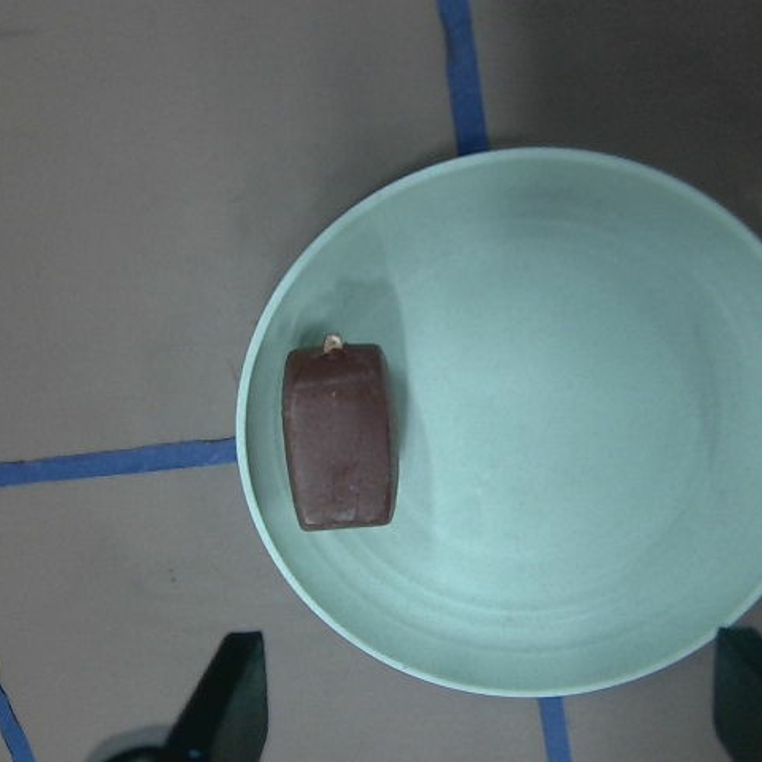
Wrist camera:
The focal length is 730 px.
Moving straight along its axis, the tool tip reaches the level of the pale green plate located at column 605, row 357 after 10.6 cm.
Before approaching the pale green plate, the arm must first move 5.0 cm right and 5.6 cm up.
